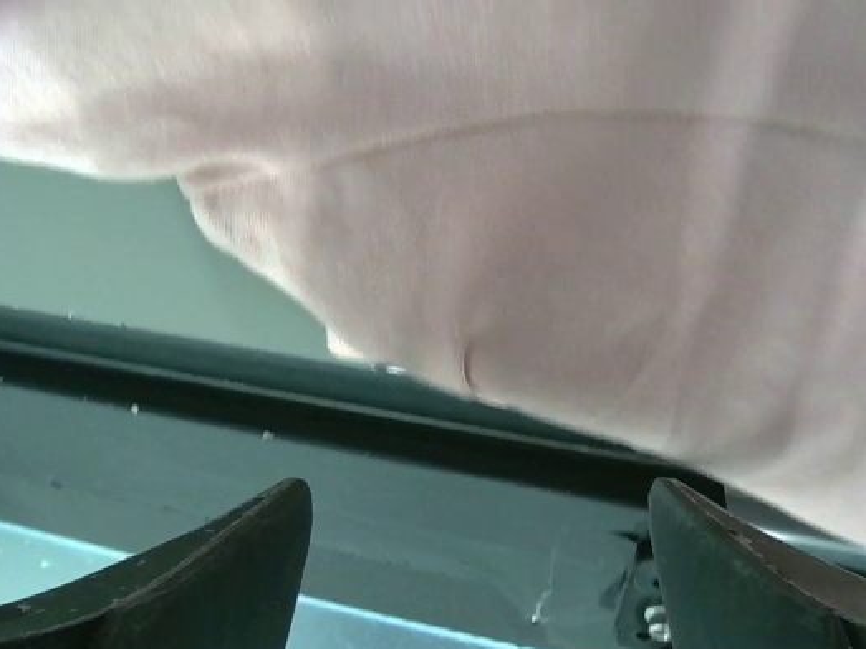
Q: How far across, left or right, is the pink cloth seen at [706, 232] from the jaws in centimeters? Tell me briefly.
A: 4.5 cm right, approximately.
Q: how far in front of the tool tip is the pink cloth seen at [706, 232], along the approach
I need it in centimeters. Tell me briefly.
A: Around 2.5 cm to go.
